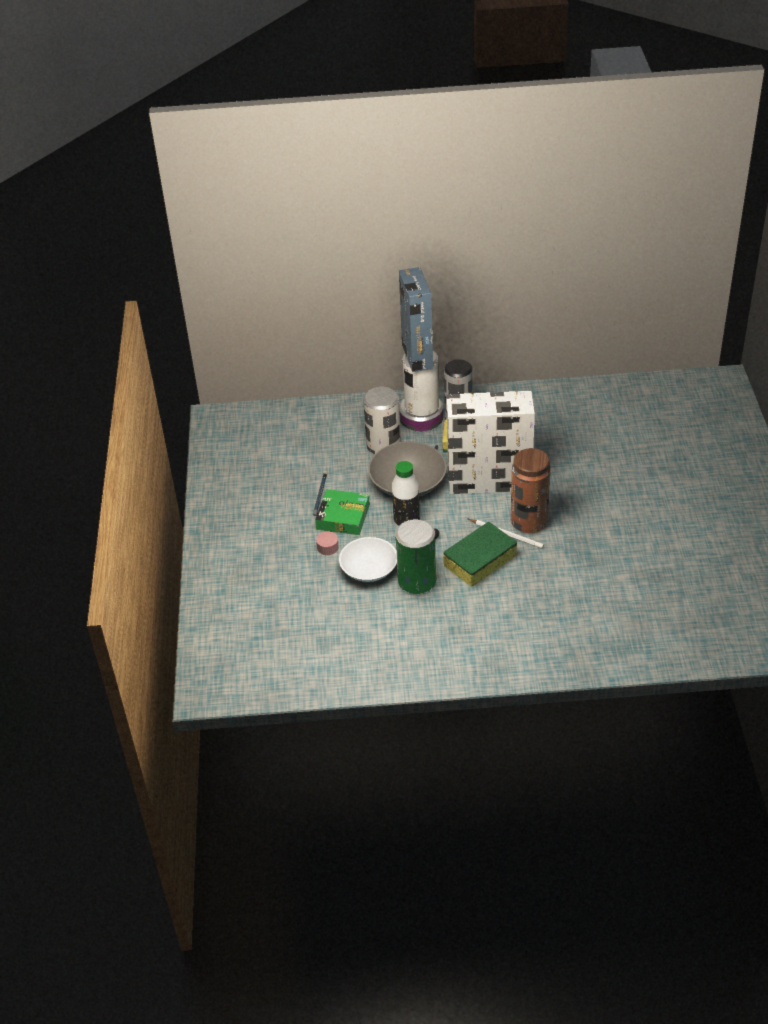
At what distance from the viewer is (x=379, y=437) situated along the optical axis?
262.2 centimetres

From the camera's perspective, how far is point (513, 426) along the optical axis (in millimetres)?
2464

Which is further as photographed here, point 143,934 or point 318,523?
point 143,934

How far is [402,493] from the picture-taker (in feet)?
8.010

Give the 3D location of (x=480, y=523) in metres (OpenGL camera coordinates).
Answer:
(0.172, -0.021, -2.509)

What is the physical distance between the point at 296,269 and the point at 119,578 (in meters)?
0.880

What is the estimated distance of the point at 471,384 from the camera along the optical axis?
2644 millimetres

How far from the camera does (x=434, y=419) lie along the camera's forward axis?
268.8cm

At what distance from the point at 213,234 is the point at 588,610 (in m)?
1.062

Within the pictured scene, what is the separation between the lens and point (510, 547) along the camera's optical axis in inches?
95.50

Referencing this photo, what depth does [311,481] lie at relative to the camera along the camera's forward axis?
2.618 metres

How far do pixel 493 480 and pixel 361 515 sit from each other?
0.251 metres

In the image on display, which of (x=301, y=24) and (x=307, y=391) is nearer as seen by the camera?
(x=307, y=391)

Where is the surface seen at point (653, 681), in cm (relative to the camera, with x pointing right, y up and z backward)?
(43.0, -27.1, -224.6)

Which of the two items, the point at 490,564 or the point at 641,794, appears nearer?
the point at 490,564

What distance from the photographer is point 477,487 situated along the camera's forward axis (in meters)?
2.565

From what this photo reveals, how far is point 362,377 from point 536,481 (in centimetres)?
74.2
